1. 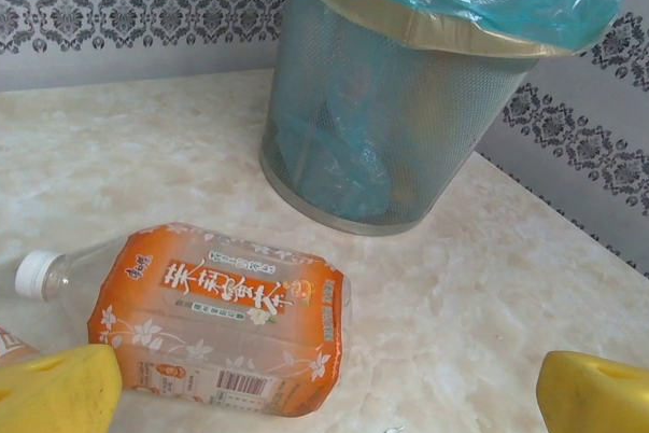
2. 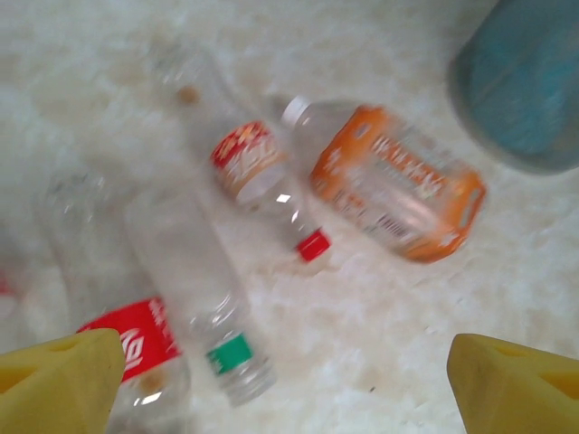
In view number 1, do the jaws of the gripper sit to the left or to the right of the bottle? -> right
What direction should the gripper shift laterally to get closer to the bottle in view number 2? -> right
